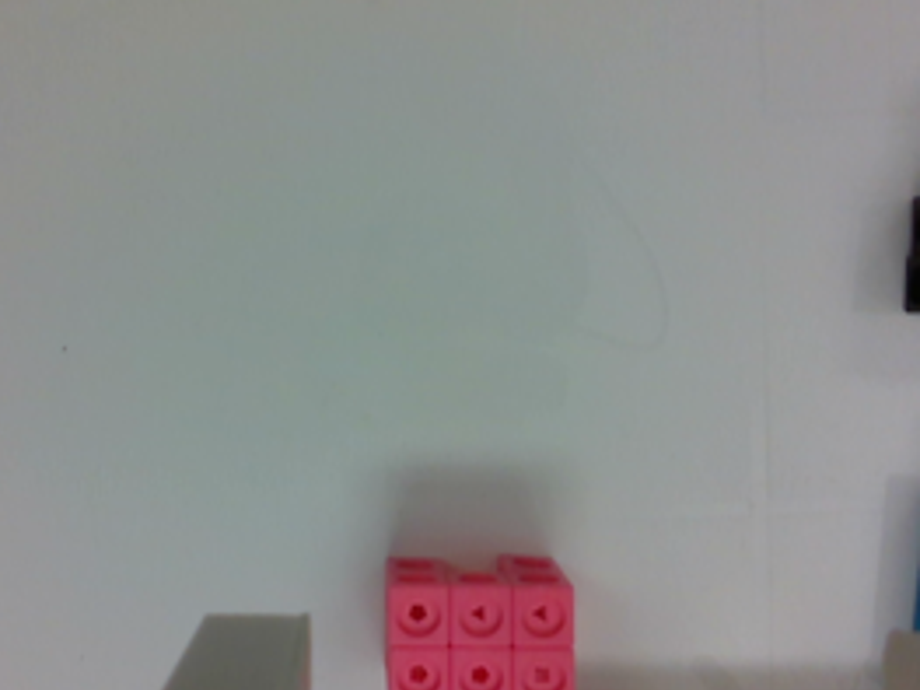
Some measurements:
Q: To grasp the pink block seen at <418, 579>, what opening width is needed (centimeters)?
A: Roughly 2.0cm
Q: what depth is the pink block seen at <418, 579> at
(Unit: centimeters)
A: Roughly 34.6cm
